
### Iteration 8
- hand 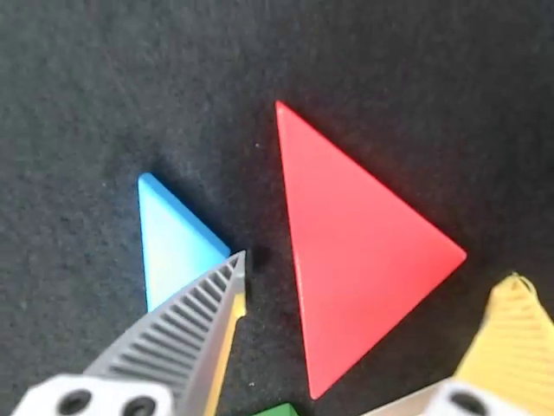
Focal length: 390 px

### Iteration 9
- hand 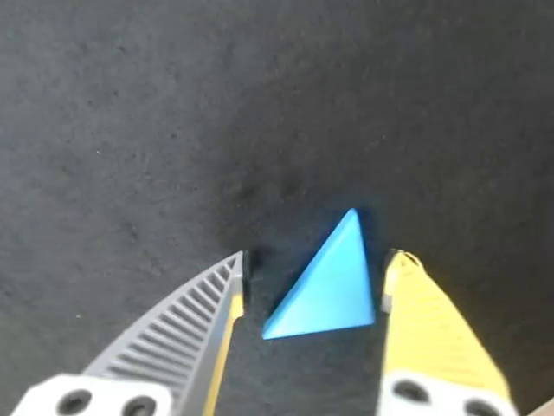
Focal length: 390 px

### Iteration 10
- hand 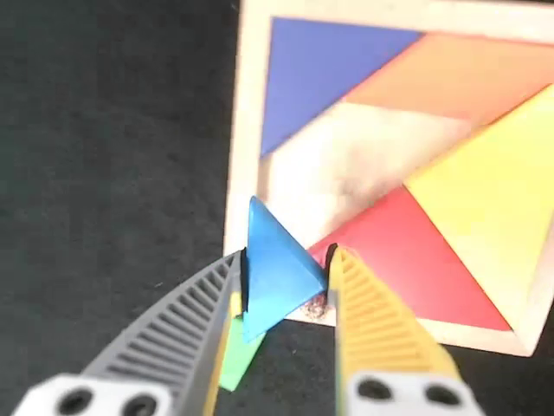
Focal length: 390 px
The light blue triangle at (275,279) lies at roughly 122 millimetres from the camera.
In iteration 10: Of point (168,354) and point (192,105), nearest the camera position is point (168,354).
